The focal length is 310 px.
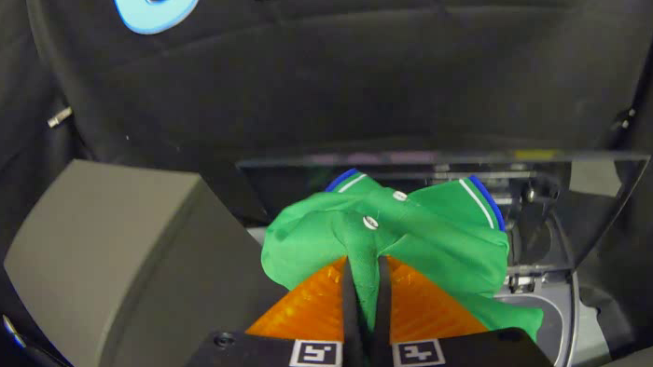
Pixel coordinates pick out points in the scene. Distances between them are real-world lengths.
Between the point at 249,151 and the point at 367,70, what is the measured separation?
45.6 centimetres

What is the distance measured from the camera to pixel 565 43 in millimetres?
437

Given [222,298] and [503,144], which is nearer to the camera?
[222,298]

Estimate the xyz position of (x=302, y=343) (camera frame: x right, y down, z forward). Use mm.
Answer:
(-9, 53, 76)

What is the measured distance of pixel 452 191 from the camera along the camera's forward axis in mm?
163

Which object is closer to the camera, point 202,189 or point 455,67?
point 202,189

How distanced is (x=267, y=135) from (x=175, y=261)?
0.610 m

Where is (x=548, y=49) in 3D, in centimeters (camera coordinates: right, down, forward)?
(47.1, -31.4, 46.3)

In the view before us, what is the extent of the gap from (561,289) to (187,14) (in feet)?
3.050

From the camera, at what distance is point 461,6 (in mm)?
449

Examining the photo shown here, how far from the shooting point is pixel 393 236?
152mm

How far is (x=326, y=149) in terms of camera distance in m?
0.832

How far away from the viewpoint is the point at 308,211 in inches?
6.70

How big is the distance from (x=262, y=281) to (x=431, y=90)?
21.78 inches

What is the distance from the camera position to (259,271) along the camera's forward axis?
398 mm

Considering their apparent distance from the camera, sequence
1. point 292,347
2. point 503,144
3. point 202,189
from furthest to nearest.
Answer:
point 503,144
point 202,189
point 292,347

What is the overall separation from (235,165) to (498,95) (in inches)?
31.20

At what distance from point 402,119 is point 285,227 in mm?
606

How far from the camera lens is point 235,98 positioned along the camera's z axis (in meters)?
0.746

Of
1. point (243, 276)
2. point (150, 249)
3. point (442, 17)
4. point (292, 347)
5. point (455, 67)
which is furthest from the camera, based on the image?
point (455, 67)

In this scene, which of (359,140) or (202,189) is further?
(359,140)

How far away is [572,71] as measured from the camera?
48.1 centimetres

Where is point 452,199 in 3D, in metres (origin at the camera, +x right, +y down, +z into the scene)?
(0.070, 0.012, 0.161)
